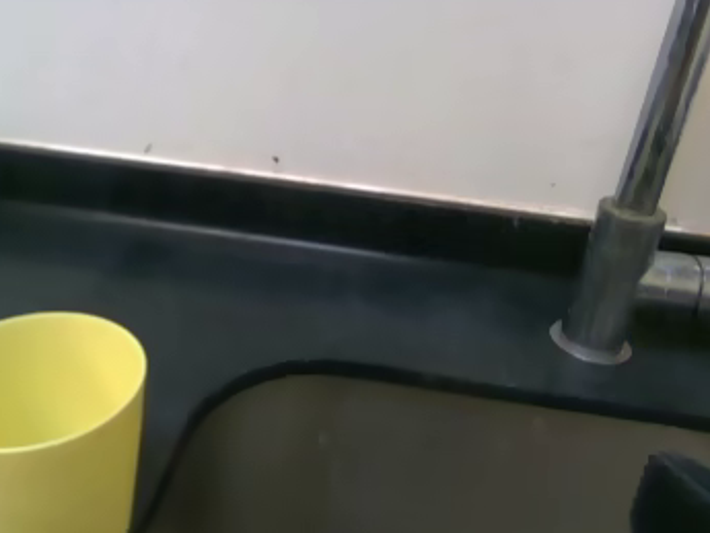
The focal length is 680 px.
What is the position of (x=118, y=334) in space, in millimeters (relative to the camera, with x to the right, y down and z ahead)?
(-92, 26, 258)

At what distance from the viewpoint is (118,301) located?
16.64 inches

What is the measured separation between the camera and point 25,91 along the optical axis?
49.1cm

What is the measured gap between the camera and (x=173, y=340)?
0.393m

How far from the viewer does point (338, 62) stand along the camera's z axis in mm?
461

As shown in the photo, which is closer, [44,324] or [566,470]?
[44,324]

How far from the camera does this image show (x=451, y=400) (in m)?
0.379

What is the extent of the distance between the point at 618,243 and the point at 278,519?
0.236 m

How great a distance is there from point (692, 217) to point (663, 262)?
113mm

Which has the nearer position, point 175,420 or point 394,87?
point 175,420

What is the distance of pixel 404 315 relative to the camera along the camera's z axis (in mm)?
443

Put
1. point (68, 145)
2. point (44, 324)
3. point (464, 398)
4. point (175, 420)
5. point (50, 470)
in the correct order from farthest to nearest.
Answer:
point (68, 145) > point (464, 398) > point (175, 420) > point (44, 324) > point (50, 470)

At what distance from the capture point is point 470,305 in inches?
18.16

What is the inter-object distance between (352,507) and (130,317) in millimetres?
187

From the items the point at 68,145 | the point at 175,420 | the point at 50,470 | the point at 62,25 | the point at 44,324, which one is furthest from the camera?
the point at 68,145

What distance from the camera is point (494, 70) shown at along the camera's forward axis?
1.490 feet

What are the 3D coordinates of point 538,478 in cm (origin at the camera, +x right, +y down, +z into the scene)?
(8.9, 10.4, 33.8)

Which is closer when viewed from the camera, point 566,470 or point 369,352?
point 566,470

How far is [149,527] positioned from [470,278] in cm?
28.7

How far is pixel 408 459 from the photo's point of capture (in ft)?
1.106

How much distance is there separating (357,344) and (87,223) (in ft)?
0.799

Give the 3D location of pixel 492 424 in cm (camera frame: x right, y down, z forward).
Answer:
(7.3, 8.4, 36.7)

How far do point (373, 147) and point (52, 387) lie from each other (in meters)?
0.291
